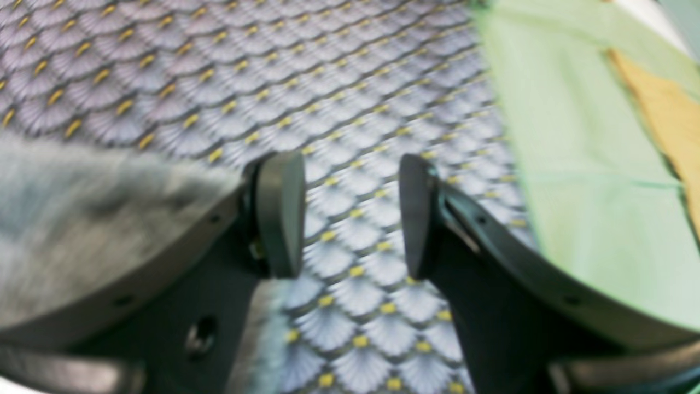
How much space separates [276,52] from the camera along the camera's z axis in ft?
0.804

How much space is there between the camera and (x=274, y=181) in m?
0.087

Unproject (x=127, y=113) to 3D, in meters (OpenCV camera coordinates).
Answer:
(-0.139, -0.052, 0.184)

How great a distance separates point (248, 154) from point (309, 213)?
58mm

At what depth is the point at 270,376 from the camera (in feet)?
0.496

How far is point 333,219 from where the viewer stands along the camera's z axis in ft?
0.658

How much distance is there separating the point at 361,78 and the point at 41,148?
8.63 inches

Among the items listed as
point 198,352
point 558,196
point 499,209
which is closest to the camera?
point 198,352

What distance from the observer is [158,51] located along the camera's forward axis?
20.9cm

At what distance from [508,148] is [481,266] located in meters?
0.240

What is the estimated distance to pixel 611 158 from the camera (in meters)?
0.339

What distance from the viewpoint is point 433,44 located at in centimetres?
30.3

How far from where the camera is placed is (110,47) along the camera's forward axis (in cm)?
19.9

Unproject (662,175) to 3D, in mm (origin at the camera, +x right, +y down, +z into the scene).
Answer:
(378, -27, 359)

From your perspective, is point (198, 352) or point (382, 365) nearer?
point (198, 352)

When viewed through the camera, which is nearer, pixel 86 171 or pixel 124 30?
pixel 86 171

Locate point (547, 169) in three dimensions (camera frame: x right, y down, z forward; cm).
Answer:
(19.1, -2.7, 29.1)

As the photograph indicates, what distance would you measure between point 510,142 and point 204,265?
0.288 metres

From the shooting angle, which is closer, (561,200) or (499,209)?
(499,209)

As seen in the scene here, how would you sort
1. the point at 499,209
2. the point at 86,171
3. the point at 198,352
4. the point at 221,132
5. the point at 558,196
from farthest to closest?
the point at 558,196
the point at 499,209
the point at 221,132
the point at 86,171
the point at 198,352

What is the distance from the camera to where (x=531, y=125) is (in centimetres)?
31.5

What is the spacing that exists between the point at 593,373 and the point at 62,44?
29.3 cm

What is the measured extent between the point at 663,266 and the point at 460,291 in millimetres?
338
